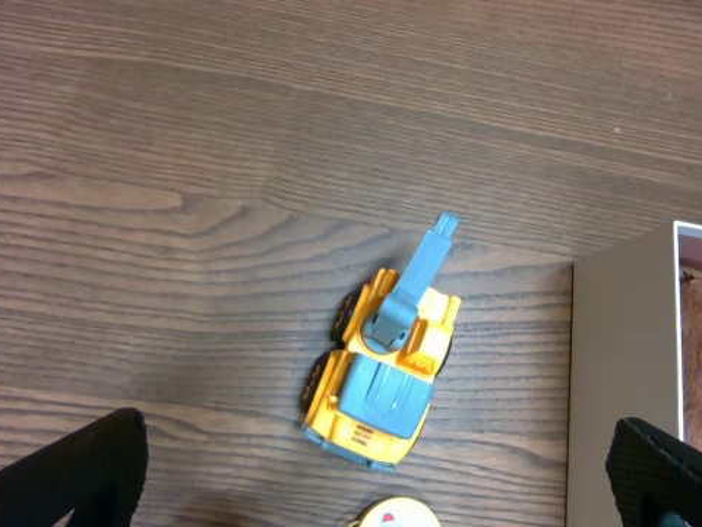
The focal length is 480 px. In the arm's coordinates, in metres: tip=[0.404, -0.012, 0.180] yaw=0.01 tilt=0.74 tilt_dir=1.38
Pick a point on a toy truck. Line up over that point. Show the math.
Toy truck: at (367, 394)
Going straight down, the gripper lands at: (324, 410)
Offset right in the picture ≈ 0.017 m
Offset up in the picture ≈ 0.009 m
Picture right, in the arm's axes = (cos(yaw), sin(yaw)) = (cos(0.01), sin(0.01)) = (1.000, 0.010)
Picture up, in the arm's axes = (-sin(yaw), cos(yaw)) = (-0.010, 1.000)
Move = offset right * picture right + offset up * picture up = 0.017 * (1.000, 0.010) + 0.009 * (-0.010, 1.000) = (0.017, 0.009) m
Goal = tip + move = (0.404, -0.012) + (0.017, 0.009) = (0.421, -0.003) m
Length of the move = sqrt(0.017^2 + 0.009^2) = 0.019 m
Already lined up (within 0.02 m)? 0.019 < 0.02, so yes
